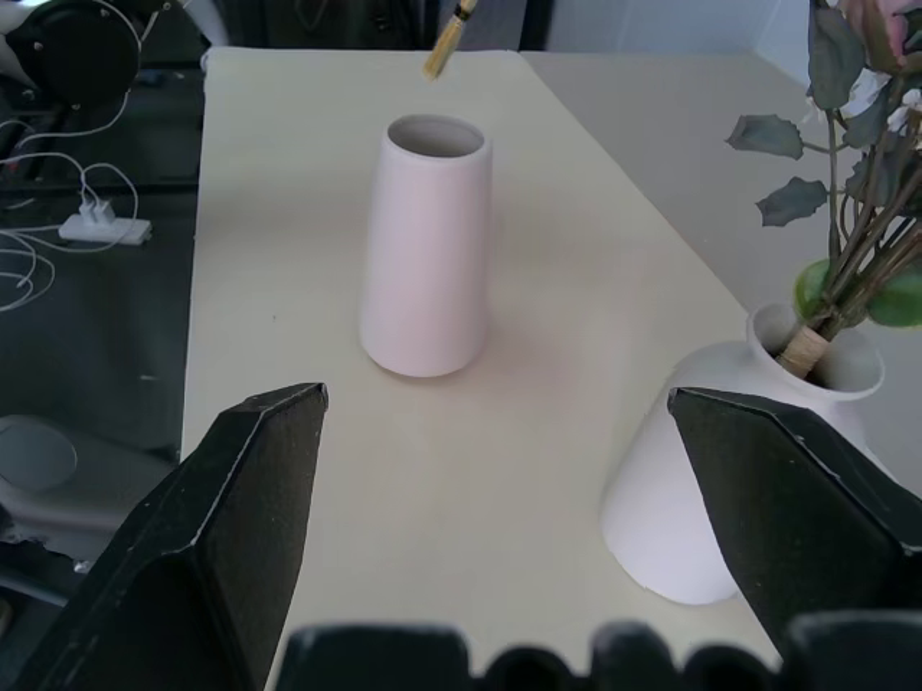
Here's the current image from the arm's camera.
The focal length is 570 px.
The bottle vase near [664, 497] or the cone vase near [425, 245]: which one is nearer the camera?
The bottle vase is closer.
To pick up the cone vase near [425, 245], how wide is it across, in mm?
Best guess: 63 mm.
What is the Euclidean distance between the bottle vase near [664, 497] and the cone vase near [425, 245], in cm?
It comes to 16 cm.
